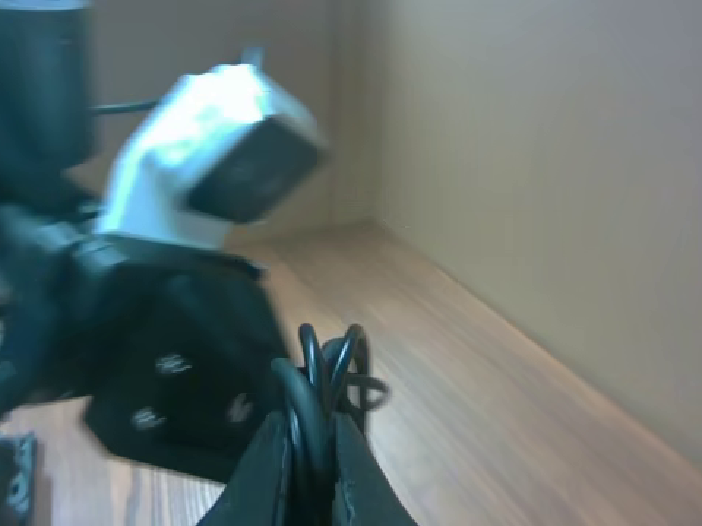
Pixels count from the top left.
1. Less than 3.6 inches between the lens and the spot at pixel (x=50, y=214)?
no
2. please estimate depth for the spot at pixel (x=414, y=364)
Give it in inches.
29.0 inches
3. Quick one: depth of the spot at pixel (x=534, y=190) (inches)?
29.1 inches
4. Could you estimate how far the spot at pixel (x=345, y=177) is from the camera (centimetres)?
107.6 centimetres
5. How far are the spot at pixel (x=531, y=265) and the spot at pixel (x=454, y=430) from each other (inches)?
11.8 inches
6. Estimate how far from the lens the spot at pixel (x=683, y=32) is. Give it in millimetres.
523 millimetres
